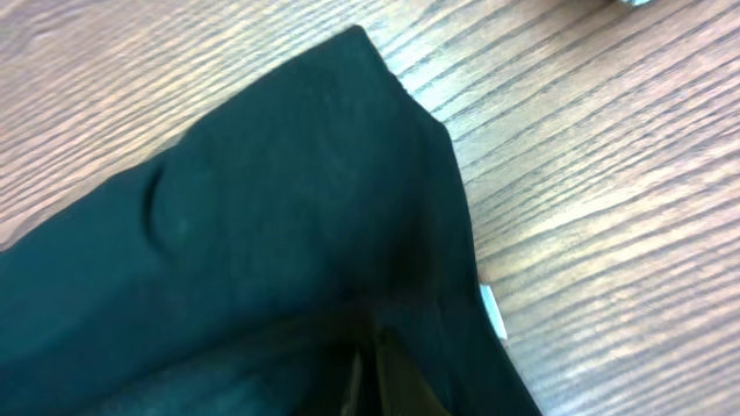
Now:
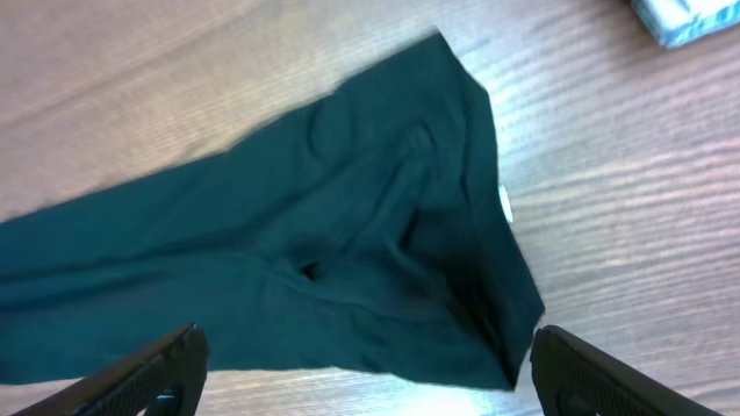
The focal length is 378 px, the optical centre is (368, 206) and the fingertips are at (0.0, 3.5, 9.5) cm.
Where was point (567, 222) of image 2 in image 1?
[538, 302]
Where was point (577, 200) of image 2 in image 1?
[547, 264]
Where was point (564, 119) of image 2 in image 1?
[499, 138]
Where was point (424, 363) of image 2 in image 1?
out of view
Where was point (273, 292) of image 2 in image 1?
out of view
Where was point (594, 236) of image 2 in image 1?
[583, 316]
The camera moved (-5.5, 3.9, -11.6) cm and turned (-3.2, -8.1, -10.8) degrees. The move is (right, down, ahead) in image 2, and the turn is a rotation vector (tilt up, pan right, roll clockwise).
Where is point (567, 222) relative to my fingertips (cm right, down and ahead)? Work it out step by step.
Same point in image 1: (538, 302)
Lens distortion: small
Corrected for the turn = (538, 302) rotated by (3.2, 8.1, 10.8) degrees = (582, 323)
Parallax in y = 323 − 222 = 101 px
Pixels from centre = 323 − 206 = 117 px
Depth = (focal length × move down − pixels from centre × move ahead) / parallax = (378 × 3.9 − 117 × (-11.6)) / 101 = (1474.2 − (-1357.2)) / 101 = 2831.4 / 101 = 28.0 cm
Right of the camera ≈ 14.9 cm
Down from the camera ≈ 1.2 cm
Offset = (right, down, depth) − fingertips = (14.9, 1.2, 28.0) − (0.0, 3.5, 9.5) = (14.9, -2.3, 18.5) cm
Between the fingers? no
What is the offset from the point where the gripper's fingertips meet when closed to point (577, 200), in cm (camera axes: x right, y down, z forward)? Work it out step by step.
Same point in image 1: (547, 264)
Lens distortion: small
Corrected for the turn = (547, 264) rotated by (3.2, 8.1, 10.8) degrees = (601, 286)
Parallax in y = 286 − 200 = 86 px
Pixels from centre = 286 − 206 = 80 px
Depth = (focal length × move down − pixels from centre × move ahead) / parallax = (378 × 3.9 − 80 × (-11.6)) / 86 = (1474.2 − (-928)) / 86 = 2402.2 / 86 = 27.9 cm
Right of the camera ≈ 15.6 cm
Down from the camera ≈ -0.4 cm
Offset = (right, down, depth) − fingertips = (15.6, -0.4, 27.9) − (0.0, 3.5, 9.5) = (15.6, -3.9, 18.4) cm
Between the fingers? no
